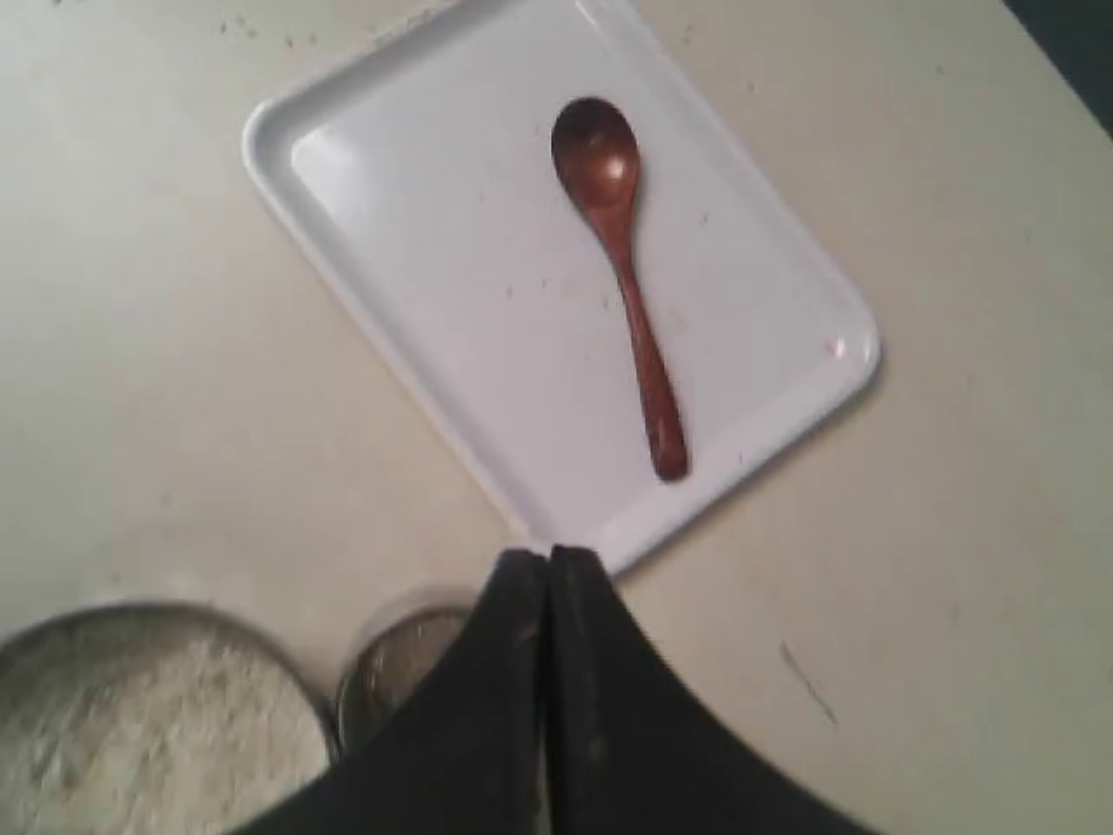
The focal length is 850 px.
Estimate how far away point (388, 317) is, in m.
0.372
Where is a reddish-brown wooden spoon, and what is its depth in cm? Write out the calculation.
Pixel: (625, 280)
Edges: (581, 97), (677, 480)
Size in pixels = sqrt((677 - 581)^2 + (480 - 97)^2) = 395 px
True size ≈ 17.7 cm
Depth = focal length * true size / size in pixels = 850 * 17.7 / 395 = 38.1 cm
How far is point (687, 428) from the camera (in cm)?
38.0
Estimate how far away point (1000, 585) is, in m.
0.387
